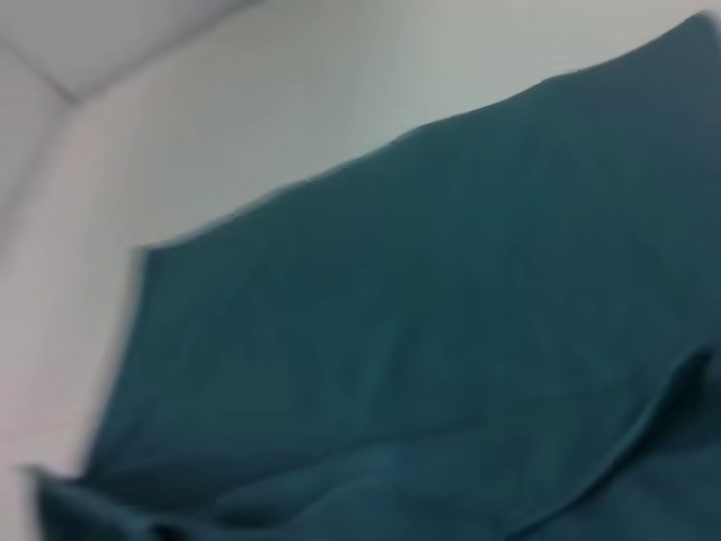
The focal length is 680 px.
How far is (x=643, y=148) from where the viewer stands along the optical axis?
39.5cm

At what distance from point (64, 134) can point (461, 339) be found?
88.3cm

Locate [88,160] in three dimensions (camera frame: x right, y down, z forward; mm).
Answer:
(-381, -155, 939)

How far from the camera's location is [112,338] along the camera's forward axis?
2.059 ft

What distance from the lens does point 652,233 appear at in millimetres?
356

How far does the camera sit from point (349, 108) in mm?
615

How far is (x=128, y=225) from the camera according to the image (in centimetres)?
74.5

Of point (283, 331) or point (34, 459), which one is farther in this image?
point (34, 459)

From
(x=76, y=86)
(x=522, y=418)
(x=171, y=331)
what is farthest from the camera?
(x=76, y=86)

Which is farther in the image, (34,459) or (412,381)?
(34,459)

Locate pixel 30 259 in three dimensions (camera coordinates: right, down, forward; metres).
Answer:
(-0.419, -0.018, 0.858)

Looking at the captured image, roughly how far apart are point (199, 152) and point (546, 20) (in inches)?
15.56

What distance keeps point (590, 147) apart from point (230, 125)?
1.435 ft

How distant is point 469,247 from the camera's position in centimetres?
42.7

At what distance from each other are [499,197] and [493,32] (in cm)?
18.8

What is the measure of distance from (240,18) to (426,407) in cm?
70.7

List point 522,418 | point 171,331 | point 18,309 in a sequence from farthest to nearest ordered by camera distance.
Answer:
1. point 18,309
2. point 171,331
3. point 522,418

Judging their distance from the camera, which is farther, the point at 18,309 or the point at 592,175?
the point at 18,309

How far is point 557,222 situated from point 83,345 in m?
0.467

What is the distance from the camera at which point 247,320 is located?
1.704 feet

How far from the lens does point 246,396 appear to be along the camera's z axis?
0.471 metres

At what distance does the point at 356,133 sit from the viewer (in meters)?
0.584

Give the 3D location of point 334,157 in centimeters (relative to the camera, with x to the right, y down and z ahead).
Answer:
(-2.8, -10.0, 58.1)
